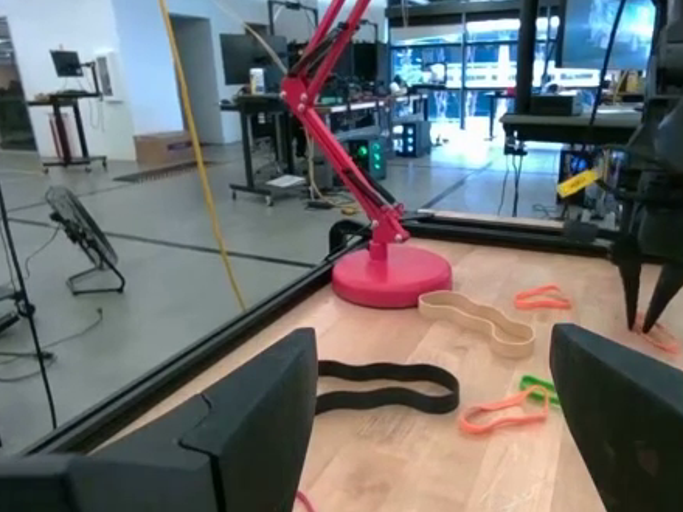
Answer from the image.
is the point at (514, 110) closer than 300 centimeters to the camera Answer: yes
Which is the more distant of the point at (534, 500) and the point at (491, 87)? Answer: the point at (491, 87)
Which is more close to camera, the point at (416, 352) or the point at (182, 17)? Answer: the point at (416, 352)
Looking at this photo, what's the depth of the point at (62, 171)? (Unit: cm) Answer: 547 centimeters
